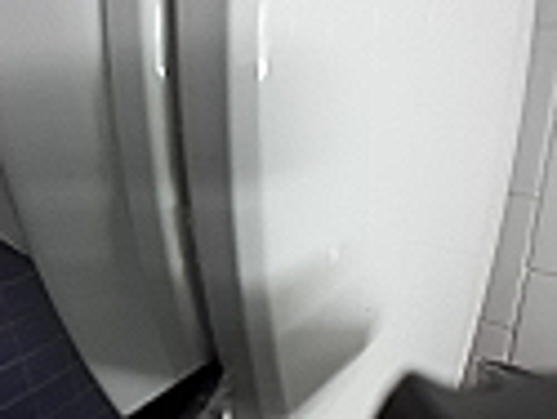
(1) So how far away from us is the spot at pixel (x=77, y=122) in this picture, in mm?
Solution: Its depth is about 113 millimeters.
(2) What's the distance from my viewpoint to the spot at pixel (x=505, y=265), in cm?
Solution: Estimated at 45.1 centimeters.
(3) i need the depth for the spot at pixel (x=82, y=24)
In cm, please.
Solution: The depth is 10.3 centimeters.
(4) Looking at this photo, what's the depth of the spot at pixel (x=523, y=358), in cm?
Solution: Around 46.1 centimeters.
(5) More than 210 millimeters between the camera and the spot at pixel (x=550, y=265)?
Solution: yep
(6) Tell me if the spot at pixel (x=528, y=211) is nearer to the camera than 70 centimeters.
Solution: yep
